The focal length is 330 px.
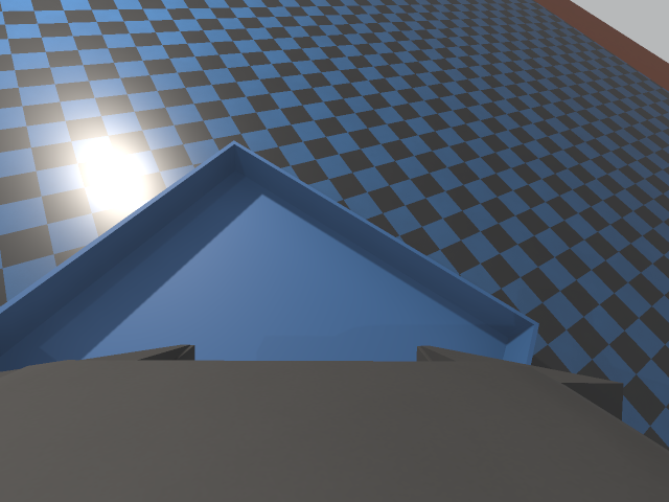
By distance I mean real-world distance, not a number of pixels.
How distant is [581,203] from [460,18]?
424 millimetres

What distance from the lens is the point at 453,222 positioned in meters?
0.309

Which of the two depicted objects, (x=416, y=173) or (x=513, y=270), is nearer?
(x=513, y=270)

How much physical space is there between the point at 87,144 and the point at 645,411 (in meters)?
0.475

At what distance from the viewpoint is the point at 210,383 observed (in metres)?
0.063

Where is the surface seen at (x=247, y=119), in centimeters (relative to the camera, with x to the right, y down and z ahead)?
(-8.6, -12.9, 32.6)

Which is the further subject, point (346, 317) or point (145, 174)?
point (145, 174)

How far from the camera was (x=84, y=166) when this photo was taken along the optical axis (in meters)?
0.258

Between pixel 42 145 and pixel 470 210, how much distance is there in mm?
368

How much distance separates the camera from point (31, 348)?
18.3cm

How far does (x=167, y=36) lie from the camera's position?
37.5 centimetres

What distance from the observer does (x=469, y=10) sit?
61.7cm

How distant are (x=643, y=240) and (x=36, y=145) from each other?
572mm

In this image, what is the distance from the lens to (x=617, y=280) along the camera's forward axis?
0.312m

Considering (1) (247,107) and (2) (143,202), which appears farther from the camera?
(1) (247,107)

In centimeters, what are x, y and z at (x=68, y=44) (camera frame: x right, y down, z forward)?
(-26.5, -20.6, 33.2)

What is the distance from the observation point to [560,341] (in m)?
0.262
